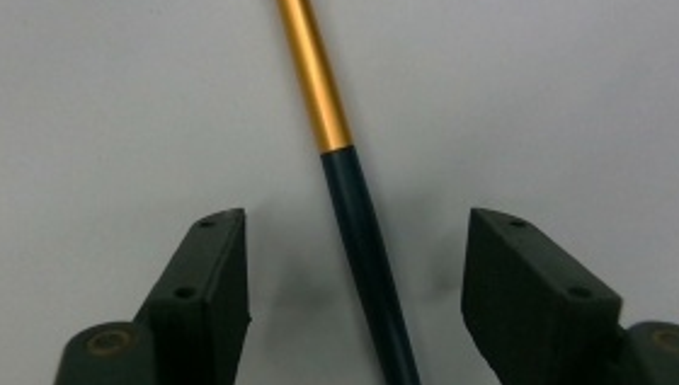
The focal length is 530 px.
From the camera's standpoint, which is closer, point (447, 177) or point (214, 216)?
point (214, 216)

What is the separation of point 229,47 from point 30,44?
0.143 feet

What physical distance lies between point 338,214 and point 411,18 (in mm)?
46

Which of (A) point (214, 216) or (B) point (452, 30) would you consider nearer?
(A) point (214, 216)

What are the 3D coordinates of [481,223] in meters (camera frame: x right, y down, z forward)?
(0.025, 0.006, 0.092)

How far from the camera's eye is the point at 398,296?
0.396ft

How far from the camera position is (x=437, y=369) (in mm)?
122

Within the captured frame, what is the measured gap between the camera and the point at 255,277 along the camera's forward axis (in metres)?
0.118

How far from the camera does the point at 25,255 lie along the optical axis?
0.114 metres

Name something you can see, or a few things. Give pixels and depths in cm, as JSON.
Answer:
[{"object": "paintbrush", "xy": [352, 202], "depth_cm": 11.3}]

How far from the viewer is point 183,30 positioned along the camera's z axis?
11.5cm

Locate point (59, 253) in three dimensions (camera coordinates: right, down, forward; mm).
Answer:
(-63, 14, 115)

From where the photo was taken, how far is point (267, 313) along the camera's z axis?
0.119 m

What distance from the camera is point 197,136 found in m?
0.116

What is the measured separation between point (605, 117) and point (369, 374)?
7.9 cm

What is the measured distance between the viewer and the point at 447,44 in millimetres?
119
